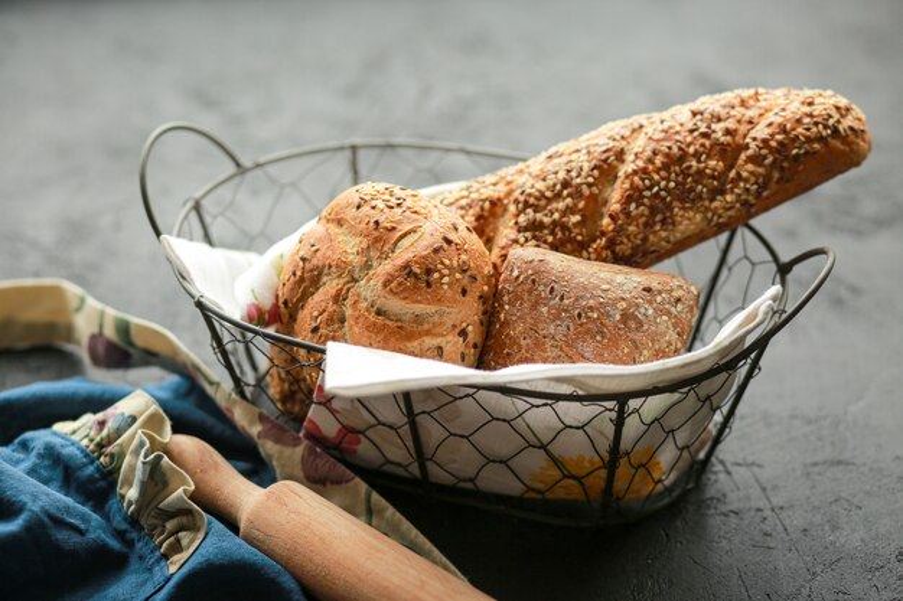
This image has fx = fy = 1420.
Estimate the distance between the camera and the metal wire basket at x=423, y=469. Give it in centimetres. Format: JSON
Answer: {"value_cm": 67.3}
Can you estimate how far the crusty bread at x=665, y=175 is from the metal wire basket at x=423, y=469, in centimetres? Format: JSON
Answer: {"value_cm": 18.2}
How far into the scene is the crusty bread at x=665, y=175, counting from the camera, in centimetres? Format: JSON
Answer: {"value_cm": 68.1}
Judge whether the round bread loaf at x=380, y=287 lies more than 99 cm away from the camera. Format: JSON
Answer: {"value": false}
depth from camera for pixel x=708, y=454
Give it in centimetres. Format: JSON
Answer: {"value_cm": 70.2}
Is pixel x=683, y=137 nearer than 40 cm to the camera or not? Format: JSON
Answer: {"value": false}
distance camera pixel x=747, y=165
Give it in centimetres. Format: JSON
Answer: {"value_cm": 67.8}
